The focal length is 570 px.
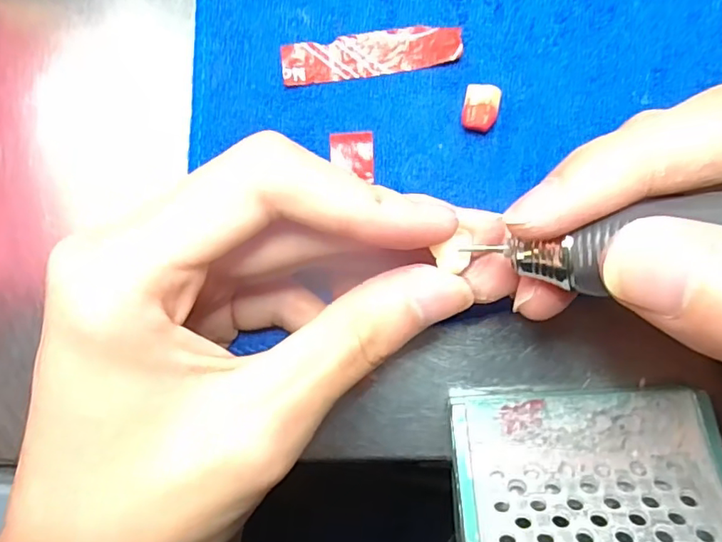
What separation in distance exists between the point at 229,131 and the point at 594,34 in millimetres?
122

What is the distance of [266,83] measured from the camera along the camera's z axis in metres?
0.193

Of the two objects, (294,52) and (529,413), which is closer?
(529,413)

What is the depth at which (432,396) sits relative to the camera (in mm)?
184

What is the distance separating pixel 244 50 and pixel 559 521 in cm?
17.6

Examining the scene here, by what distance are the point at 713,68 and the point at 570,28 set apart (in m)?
0.045

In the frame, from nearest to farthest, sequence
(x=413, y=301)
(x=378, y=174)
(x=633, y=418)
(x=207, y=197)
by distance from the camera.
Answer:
(x=207, y=197) → (x=413, y=301) → (x=633, y=418) → (x=378, y=174)

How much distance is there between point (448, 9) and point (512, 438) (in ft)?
0.451

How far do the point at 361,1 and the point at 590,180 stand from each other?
0.117 metres

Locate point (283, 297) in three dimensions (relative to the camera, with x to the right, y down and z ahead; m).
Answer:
(-0.024, 0.008, 0.178)

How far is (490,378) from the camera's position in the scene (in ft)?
0.597

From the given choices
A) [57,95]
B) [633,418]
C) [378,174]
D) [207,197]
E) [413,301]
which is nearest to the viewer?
[207,197]

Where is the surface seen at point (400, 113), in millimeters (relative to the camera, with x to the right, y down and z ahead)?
(13, -52, 187)

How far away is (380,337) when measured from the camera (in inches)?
5.47

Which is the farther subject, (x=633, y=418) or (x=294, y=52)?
(x=294, y=52)

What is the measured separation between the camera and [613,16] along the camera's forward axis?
18.0cm

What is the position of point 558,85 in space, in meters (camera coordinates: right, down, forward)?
(0.063, -0.059, 0.181)

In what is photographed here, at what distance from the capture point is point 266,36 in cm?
19.4

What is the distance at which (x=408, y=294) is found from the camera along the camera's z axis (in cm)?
13.8

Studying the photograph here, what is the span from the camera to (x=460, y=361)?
18.4 centimetres

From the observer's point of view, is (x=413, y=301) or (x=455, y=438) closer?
(x=413, y=301)

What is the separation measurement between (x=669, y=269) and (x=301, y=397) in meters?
0.079

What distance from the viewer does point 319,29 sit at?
0.192m
